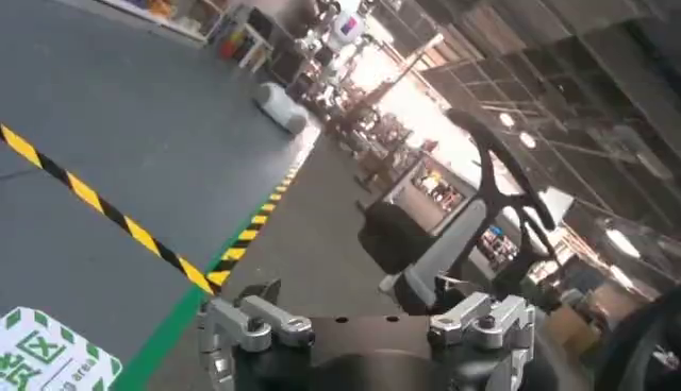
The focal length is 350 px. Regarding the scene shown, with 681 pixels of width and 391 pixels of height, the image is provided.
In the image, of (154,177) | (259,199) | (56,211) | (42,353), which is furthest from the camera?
(259,199)

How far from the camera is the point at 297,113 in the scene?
3.610 metres

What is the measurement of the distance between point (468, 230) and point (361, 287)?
130.6 cm

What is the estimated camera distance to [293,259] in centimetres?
152.7

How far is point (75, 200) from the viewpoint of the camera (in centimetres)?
90.5

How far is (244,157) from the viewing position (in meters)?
2.152

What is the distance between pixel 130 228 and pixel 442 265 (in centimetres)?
84.4

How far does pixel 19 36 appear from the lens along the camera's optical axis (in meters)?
1.367

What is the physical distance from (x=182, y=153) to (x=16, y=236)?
91.4 centimetres

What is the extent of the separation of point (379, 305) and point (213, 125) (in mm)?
1467

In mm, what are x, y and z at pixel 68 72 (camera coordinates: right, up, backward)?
(-1122, 527, -1417)

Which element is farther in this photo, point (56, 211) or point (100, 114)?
point (100, 114)

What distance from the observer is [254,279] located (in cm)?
120.3

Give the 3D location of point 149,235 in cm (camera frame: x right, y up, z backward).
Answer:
(-55.8, -9.4, -100.3)

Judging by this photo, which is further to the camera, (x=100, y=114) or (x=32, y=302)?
(x=100, y=114)

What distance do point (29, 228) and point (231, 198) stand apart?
85.3cm

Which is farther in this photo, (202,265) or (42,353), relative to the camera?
(202,265)

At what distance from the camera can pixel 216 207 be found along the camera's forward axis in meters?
1.414

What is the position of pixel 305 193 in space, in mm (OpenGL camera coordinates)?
(-269, 59, -2469)

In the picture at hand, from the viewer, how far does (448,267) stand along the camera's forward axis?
60.2 centimetres

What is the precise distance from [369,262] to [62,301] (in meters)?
1.767

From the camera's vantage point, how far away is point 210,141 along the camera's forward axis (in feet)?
6.380

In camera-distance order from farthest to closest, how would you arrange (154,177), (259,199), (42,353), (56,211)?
(259,199)
(154,177)
(56,211)
(42,353)
